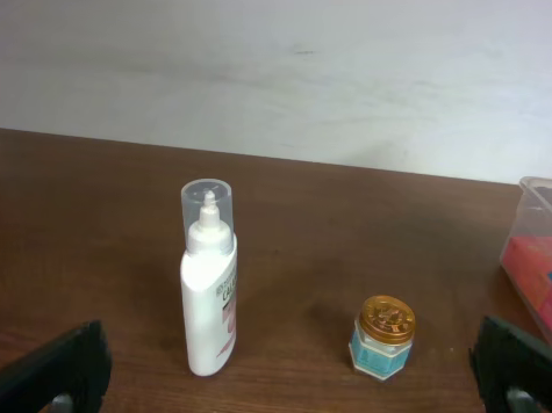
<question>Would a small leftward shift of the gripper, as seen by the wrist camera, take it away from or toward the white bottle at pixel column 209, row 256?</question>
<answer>toward</answer>
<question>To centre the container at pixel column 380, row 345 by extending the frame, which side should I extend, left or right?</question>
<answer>right</answer>
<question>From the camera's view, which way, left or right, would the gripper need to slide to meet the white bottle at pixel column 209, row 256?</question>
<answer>left</answer>
